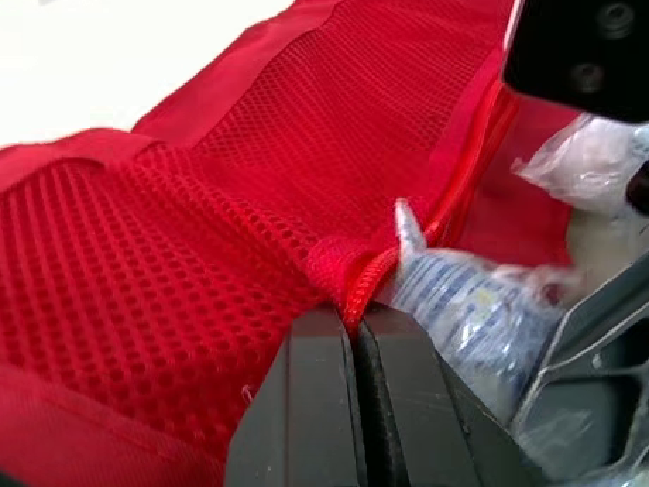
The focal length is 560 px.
How far is it from the red hem @ (354,287) over to the surface at (373,106) in millimeters? Answer in a sentence. It's about 131 mm.
Say whether the red hem @ (354,287) is located less than 40 mm from the camera that shot this. Reply YES or NO. NO
quick q: the surface at (596,408) under 70 mm from the cam? Reply YES or NO. NO
What distance separates the surface at (373,106) from the camera in millimeters? Answer in a sentence. Its depth is about 208 mm.
What depth would a depth sensor at the camera report for the surface at (408,81) in millimeters? Tell me briefly. About 225 mm.
